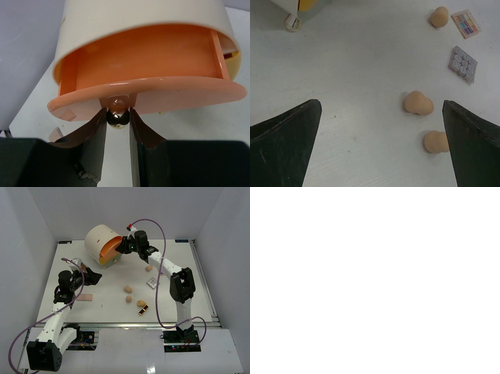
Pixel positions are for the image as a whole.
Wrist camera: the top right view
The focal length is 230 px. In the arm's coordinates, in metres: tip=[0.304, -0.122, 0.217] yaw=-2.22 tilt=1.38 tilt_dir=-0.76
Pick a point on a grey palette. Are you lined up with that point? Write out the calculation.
Grey palette: pixel (463, 63)
Going straight down, the gripper lands at: (314, 150)
Error right in the image ≈ 0.297 m
Error up in the image ≈ 0.213 m
Image right, in the arm's axes = (cos(yaw), sin(yaw)) = (cos(-2.22), sin(-2.22)) = (-0.605, -0.797)
Image up, in the arm's axes = (-sin(yaw), cos(yaw)) = (0.797, -0.605)
Move = error right × image right + error up × image up = 0.297 × (-0.605, -0.797) + 0.213 × (0.797, -0.605) = (-0.010, -0.366) m
Goal = tip + move = (0.304, -0.122) + (-0.010, -0.366) = (0.294, -0.488) m
Length of the move = √((-0.010)² + (-0.366)²) = 0.366 m
Lined up (within 0.02 m)? 0.366 ≥ 0.02, so no
